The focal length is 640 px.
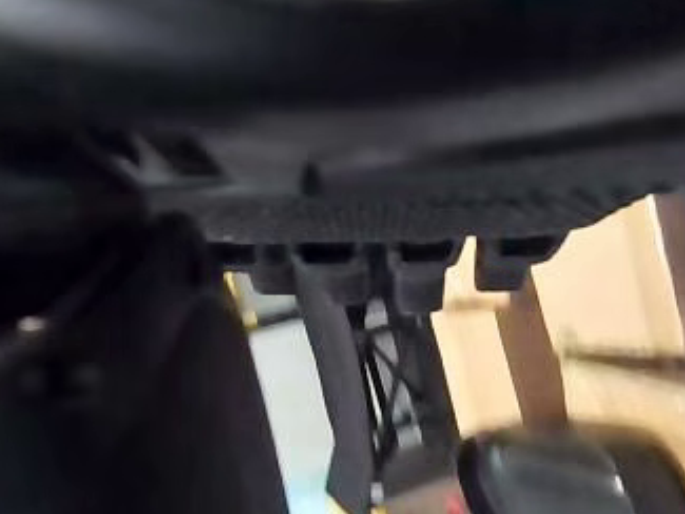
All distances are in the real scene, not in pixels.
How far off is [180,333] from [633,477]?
39.1 cm

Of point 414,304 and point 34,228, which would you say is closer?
point 34,228

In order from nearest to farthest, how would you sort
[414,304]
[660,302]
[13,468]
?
[13,468] → [414,304] → [660,302]

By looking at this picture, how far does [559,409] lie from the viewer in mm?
467

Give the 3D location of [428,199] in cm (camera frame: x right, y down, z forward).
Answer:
(0.9, -0.6, 7.1)

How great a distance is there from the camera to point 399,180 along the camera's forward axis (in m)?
0.066

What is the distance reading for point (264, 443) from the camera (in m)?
0.074

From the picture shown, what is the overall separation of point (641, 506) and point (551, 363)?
0.124 metres

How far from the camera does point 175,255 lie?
0.063 meters

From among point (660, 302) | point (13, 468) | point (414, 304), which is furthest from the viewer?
point (660, 302)

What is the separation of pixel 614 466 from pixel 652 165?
0.374m

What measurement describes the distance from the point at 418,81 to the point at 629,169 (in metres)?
0.026

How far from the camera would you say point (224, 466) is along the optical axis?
63 millimetres

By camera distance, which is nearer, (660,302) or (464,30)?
(464,30)

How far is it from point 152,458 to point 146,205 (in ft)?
0.077

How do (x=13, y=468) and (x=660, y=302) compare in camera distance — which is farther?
(x=660, y=302)

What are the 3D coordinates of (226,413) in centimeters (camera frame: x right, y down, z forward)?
(-1.2, 1.7, 6.5)

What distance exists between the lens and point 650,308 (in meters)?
0.381

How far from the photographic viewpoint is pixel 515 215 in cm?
7.8

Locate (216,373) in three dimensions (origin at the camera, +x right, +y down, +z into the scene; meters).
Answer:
(-0.013, 0.012, 0.065)

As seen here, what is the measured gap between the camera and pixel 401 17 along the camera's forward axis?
0.162 feet

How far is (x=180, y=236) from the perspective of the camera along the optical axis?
0.211 ft
